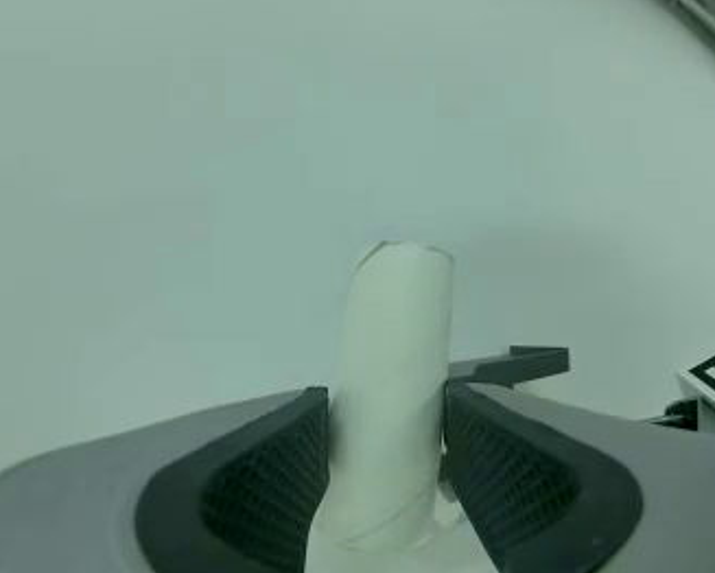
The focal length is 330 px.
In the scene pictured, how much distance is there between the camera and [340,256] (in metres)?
0.32

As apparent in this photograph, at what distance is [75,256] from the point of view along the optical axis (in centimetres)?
25.5

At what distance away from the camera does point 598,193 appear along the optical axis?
0.44m

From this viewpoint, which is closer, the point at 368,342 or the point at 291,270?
the point at 368,342

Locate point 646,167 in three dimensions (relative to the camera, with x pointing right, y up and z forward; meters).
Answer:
(0.584, 0.217, 0.502)

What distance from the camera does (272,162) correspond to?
312 mm

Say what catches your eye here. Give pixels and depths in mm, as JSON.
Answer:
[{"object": "bare tube", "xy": [392, 344], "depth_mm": 110}]

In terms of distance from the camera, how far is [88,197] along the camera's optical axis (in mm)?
262

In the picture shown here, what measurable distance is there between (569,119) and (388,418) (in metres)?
0.58

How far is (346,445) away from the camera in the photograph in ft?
0.38

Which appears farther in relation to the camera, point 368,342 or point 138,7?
point 138,7

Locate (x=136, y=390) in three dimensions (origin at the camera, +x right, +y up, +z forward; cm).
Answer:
(-18.9, -9.5, 25.9)

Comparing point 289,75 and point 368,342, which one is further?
point 289,75

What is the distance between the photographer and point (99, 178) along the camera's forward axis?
0.27 m

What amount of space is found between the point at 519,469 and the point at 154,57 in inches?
18.20

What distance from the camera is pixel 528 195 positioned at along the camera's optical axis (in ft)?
1.29

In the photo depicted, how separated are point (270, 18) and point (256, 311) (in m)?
0.36

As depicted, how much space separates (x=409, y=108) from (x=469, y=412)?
0.37m
